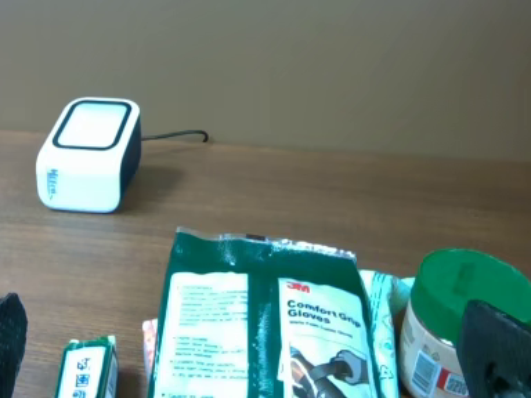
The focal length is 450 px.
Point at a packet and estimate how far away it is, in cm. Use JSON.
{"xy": [266, 332], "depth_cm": 26.2}
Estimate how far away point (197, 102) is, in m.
0.623
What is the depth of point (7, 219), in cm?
45.5
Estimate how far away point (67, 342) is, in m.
0.317
